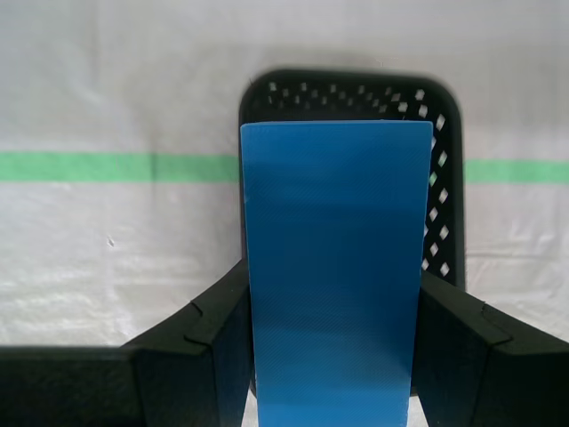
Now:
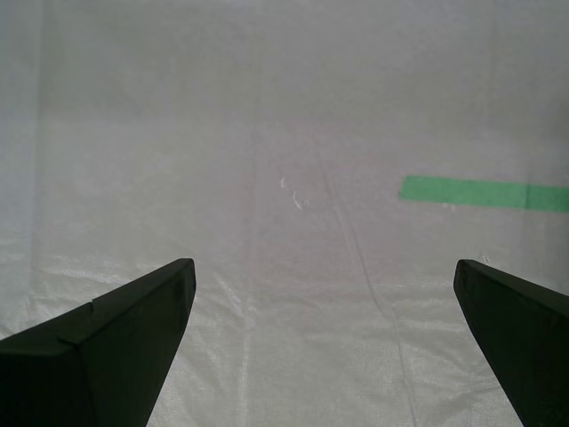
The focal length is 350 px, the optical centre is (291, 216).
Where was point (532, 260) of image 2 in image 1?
[168, 237]
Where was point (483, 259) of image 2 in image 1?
[106, 241]
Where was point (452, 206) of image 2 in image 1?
[66, 185]
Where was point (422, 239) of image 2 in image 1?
[31, 226]
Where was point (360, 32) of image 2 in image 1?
out of view
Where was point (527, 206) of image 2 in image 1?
[155, 178]
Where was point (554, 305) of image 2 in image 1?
on the gripper
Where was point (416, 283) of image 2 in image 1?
[29, 278]
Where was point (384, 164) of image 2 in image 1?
out of view
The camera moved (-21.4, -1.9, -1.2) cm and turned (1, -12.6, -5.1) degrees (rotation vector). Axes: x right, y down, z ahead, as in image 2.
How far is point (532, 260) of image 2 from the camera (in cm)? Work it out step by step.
Same point in image 1: (168, 237)
Lens distortion: small
Corrected for the turn = (168, 237) rotated by (-1, 12.6, 5.1) degrees = (248, 235)
Disparity in x = 248 - 532 = -284 px
Pixels from centre = 248 - 291 = -43 px
Depth = (focal length × move right - pixels from centre × move ahead) / disparity = (350 × (-21.4) - (-43) × (-1.2)) / (-284) = (-7490 - 51.6) / (-284) = -7541.6 / (-284) = 26.6 cm
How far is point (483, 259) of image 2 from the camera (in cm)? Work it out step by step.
Same point in image 1: (106, 241)
Lens distortion: small
Corrected for the turn = (106, 241) rotated by (-1, 12.6, 5.1) degrees = (194, 233)
Disparity in x = 194 - 483 = -289 px
Pixels from centre = 194 - 291 = -97 px
Depth = (focal length × move right - pixels from centre × move ahead) / disparity = (350 × (-21.4) - (-97) × (-1.2)) / (-289) = (-7490 - 116.4) / (-289) = -7606.4 / (-289) = 26.3 cm
